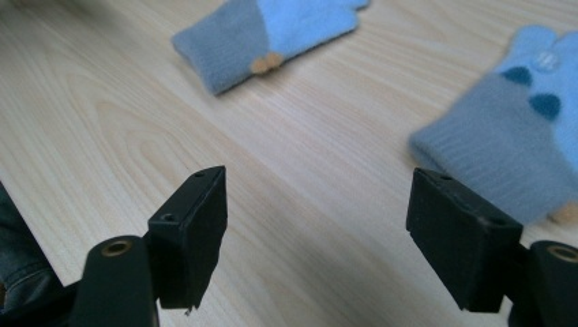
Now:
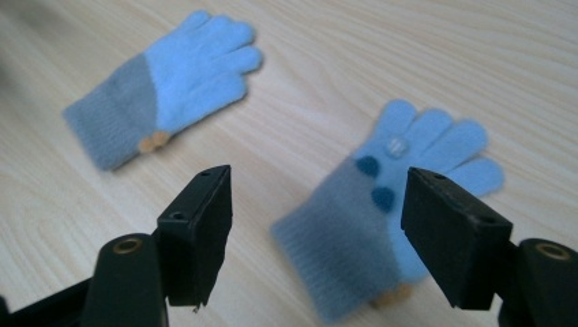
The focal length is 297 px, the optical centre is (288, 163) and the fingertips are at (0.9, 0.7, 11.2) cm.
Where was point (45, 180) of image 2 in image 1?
[147, 106]
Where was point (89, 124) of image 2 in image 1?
[201, 45]
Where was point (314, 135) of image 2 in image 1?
[437, 62]
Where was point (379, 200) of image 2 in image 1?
[542, 105]
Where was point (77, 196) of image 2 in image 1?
[180, 120]
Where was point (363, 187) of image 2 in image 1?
[516, 96]
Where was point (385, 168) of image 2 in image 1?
[537, 80]
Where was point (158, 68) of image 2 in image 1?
[266, 2]
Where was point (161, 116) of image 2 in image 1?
[273, 40]
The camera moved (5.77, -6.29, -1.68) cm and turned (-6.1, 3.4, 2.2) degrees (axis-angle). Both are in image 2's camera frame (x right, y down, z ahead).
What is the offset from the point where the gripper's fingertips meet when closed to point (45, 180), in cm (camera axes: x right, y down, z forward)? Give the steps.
Match in image 1: (147, 106)
Lens distortion: small
With the camera's turn undone = (147, 106) rotated by (6.1, -3.4, -2.2) degrees = (118, 76)
Shift in y = 76 - 180 = -104 px
Pixels from centre = 76 - 163 = -87 px
Depth = (focal length · move down - pixels from centre · move ahead) / shift = (297 · (-6.29) - (-87) · (-1.68)) / (-104) = (-1868.13 - 146.16) / (-104) = -2014.29 / (-104) = 19.4 cm
Right of the camera = (x - centre x) · depth / focal length = (45 - 288) · 19.4 / 297 = -15.9 cm
Down from the camera = (y - centre y) · depth / focal length = (180 - 163) · 19.4 / 297 = 1.1 cm
From the fingertips = (right, down, depth) - fingertips = (-15.9, 1.1, 19.4) - (0.9, 0.7, 11.2) = (-16.8, 0.4, 8.2) cm
Would closing now pinch that exact spot? no
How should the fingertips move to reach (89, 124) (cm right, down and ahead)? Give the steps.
Match in image 1: (201, 45)
Lens distortion: small
With the camera's turn undone = (201, 45) rotated by (6.1, -3.4, -2.2) degrees = (171, 8)
Shift in y = 8 - 124 = -116 px
Pixels from centre = 8 - 163 = -155 px
Depth = (focal length · move down - pixels from centre · move ahead) / shift = (297 · (-6.29) - (-155) · (-1.68)) / (-116) = (-1868.13 - 260.4) / (-116) = -2128.53 / (-116) = 18.3 cm
Right of the camera ≈ -12.4 cm
Down from the camera ≈ -2.4 cm
From the fingertips = (right, down, depth) - fingertips = (-12.4, -2.4, 18.3) - (0.9, 0.7, 11.2) = (-13.3, -3.1, 7.1) cm
Would closing now pinch that exact spot? no
